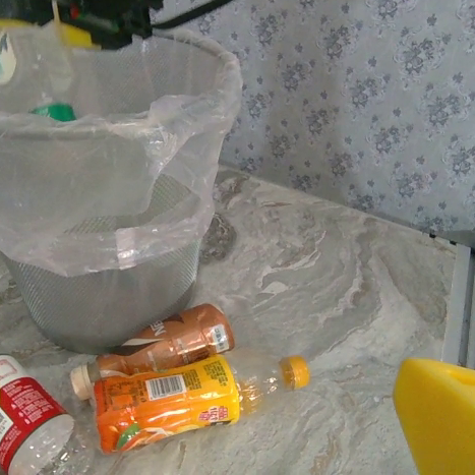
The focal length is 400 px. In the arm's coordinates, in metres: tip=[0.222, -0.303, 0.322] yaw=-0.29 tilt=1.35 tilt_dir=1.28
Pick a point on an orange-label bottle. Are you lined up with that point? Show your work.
Orange-label bottle: at (144, 408)
Going straight down, the gripper lands: below the image
Gap right in the image ≈ -0.037 m
Gap up in the image ≈ 0.120 m
Image right, in the arm's axes = (cos(yaw), sin(yaw)) = (cos(-0.29), sin(-0.29)) = (0.958, -0.286)
Image up, in the arm's axes = (-sin(yaw), cos(yaw)) = (0.286, 0.958)
Move = gap right * image right + gap up * image up = -0.037 * (0.958, -0.286) + 0.120 * (0.286, 0.958) = (-0.001, 0.126) m
New position = tip + move = (0.222, -0.303) + (-0.001, 0.126) = (0.221, -0.177) m
Length of the move = sqrt((-0.001)^2 + 0.126^2) = 0.126 m
Lined up (within 0.02 m)? 0.126 >= 0.02, so no
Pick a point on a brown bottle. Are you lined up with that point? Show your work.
Brown bottle: at (194, 335)
Going straight down, the gripper lands: below the image
Gap right in the image ≈ 0.005 m
Gap up in the image ≈ 0.196 m
Image right, in the arm's axes = (cos(yaw), sin(yaw)) = (cos(-0.29), sin(-0.29)) = (0.958, -0.286)
Image up, in the arm's axes = (-sin(yaw), cos(yaw)) = (0.286, 0.958)
Move = gap right * image right + gap up * image up = 0.005 * (0.958, -0.286) + 0.196 * (0.286, 0.958) = (0.061, 0.186) m
New position = tip + move = (0.222, -0.303) + (0.061, 0.186) = (0.283, -0.117) m
Length of the move = sqrt(0.061^2 + 0.186^2) = 0.196 m
Lined up (within 0.02 m)? 0.196 >= 0.02, so no
